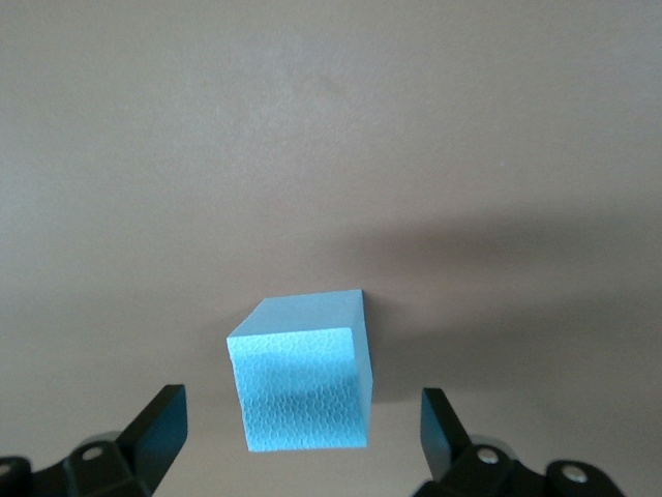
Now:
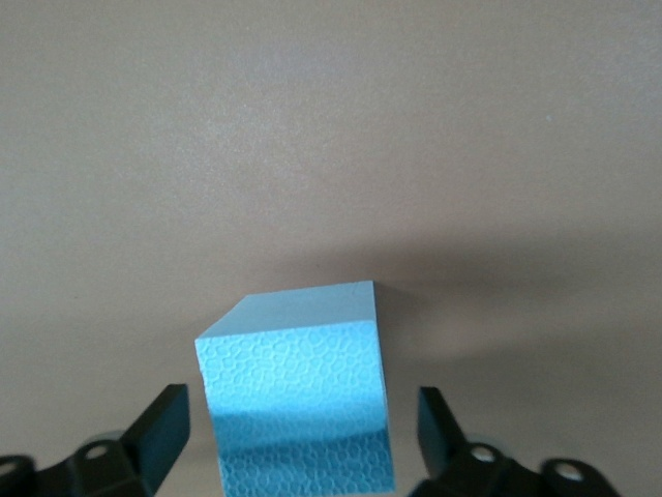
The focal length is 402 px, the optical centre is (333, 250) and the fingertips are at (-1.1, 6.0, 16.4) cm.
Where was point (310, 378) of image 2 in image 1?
[306, 366]
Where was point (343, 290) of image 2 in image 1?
[337, 298]
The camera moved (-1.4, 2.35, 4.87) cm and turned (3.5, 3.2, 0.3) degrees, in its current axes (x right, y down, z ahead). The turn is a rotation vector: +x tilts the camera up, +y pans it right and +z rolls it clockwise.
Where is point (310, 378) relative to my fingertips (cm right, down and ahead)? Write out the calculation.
Match in image 1: (306, 366)
Lens distortion: small
With the camera's turn undone = (306, 366) rotated by (-3.5, -3.2, -0.3) degrees = (283, 394)
Disparity in x = 283 - 310 = -27 px
Pixels from centre = 283 - 333 = -50 px
Depth = (focal length * move right - pixels from centre * move ahead) / disparity = (402 * (-1.4) - (-50) * 4.87) / (-27) = (-562.8 - (-243.5)) / (-27) = -319.3 / (-27) = 11.8 cm
Right of the camera = (x - centre x) * depth / focal length = (310 - 333) * 11.8 / 402 = -0.7 cm
Down from the camera = (y - centre y) * depth / focal length = (378 - 250) * 11.8 / 402 = 3.8 cm
From the fingertips = (right, down, depth) - fingertips = (-0.7, 3.8, 11.8) - (-1.1, 6.0, 16.4) = (0.4, -2.2, -4.6) cm
Between the fingers? no
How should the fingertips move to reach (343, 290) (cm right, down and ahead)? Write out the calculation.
Match in image 1: (337, 298)
Lens distortion: small
With the camera's turn undone = (337, 298) rotated by (-3.5, -3.2, -0.3) degrees = (315, 323)
Disparity in y = 323 - 290 = 33 px
Pixels from centre = 323 - 250 = 73 px
Depth = (focal length * move down - pixels from centre * move ahead) / disparity = (402 * 2.35 - 73 * 4.87) / 33 = (944.7 - 355.51) / 33 = 589.19 / 33 = 17.9 cm
Right of the camera = (x - centre x) * depth / focal length = (343 - 333) * 17.9 / 402 = 0.4 cm
Down from the camera = (y - centre y) * depth / focal length = (290 - 250) * 17.9 / 402 = 1.8 cm
From the fingertips = (right, down, depth) - fingertips = (0.4, 1.8, 17.9) - (-1.1, 6.0, 16.4) = (1.5, -4.2, 1.5) cm
Between the fingers? no
